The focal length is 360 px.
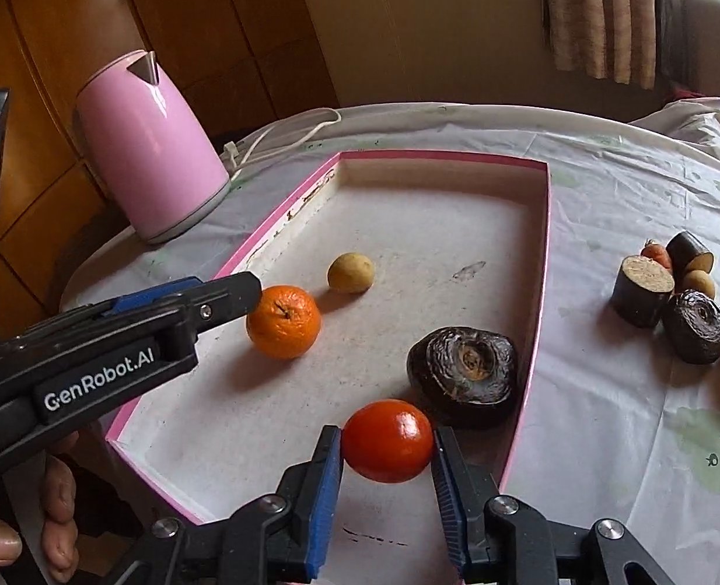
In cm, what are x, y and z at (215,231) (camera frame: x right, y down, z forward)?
(-15.4, -6.8, 35.8)

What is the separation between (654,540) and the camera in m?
0.080

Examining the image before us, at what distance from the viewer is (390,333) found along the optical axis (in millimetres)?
191

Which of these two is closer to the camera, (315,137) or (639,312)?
(639,312)

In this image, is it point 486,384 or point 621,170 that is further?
point 621,170

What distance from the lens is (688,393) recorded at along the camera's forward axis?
11.8 centimetres

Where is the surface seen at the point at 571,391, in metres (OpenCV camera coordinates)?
(0.099, 0.044, 0.143)

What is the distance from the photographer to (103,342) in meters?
0.070

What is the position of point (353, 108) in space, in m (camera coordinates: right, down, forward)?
(-0.015, -0.303, 0.532)

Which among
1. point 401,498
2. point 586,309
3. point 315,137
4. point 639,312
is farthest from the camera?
point 315,137

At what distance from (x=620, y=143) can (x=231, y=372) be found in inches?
17.17

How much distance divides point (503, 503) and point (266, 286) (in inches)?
8.32

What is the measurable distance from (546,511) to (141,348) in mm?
152

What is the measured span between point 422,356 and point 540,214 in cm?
16.5

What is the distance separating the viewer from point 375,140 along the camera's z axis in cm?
39.9

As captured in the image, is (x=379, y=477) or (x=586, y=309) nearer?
(x=379, y=477)

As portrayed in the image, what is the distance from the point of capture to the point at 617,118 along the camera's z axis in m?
0.809

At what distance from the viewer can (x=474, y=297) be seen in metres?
0.196

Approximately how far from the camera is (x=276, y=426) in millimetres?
166

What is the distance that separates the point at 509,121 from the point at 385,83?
1.278m

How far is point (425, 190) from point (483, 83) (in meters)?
1.157

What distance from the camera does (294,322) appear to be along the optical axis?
176mm

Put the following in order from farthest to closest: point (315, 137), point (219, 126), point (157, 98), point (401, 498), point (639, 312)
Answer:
point (219, 126), point (315, 137), point (157, 98), point (639, 312), point (401, 498)
